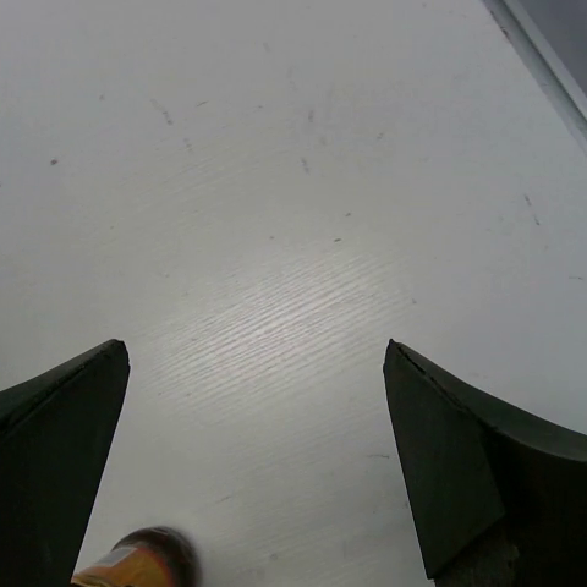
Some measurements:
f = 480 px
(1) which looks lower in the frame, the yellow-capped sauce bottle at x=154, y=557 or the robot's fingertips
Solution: the yellow-capped sauce bottle at x=154, y=557
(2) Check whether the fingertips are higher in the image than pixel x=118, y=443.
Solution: yes
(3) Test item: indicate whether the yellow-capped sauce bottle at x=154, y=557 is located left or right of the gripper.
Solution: left
